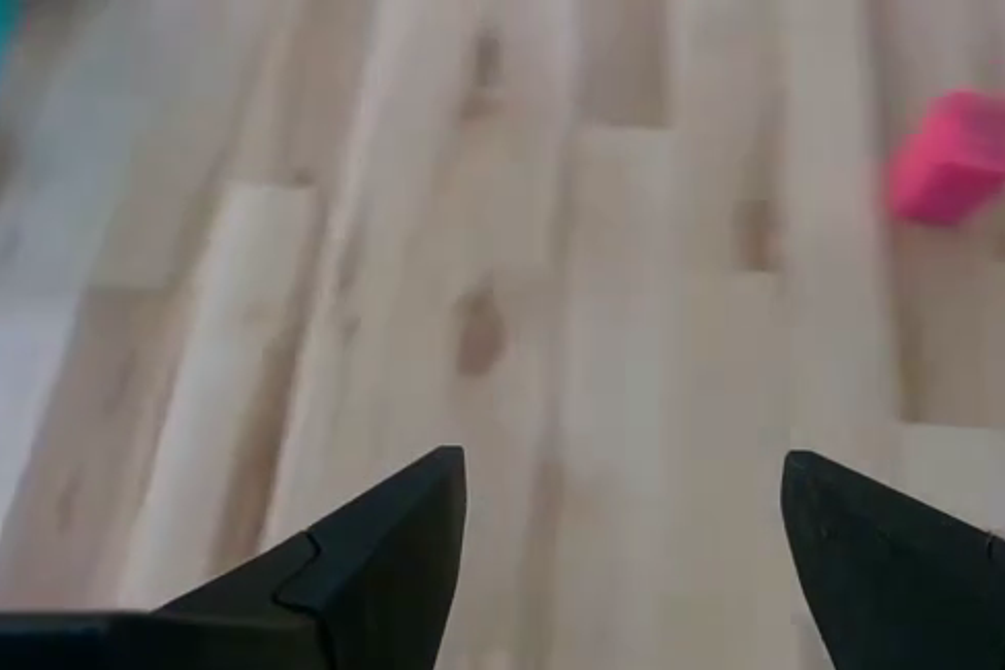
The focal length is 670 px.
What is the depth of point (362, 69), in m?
0.287
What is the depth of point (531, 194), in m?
0.270
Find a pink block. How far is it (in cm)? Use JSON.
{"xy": [956, 151], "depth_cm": 23.6}
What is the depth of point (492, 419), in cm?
24.1
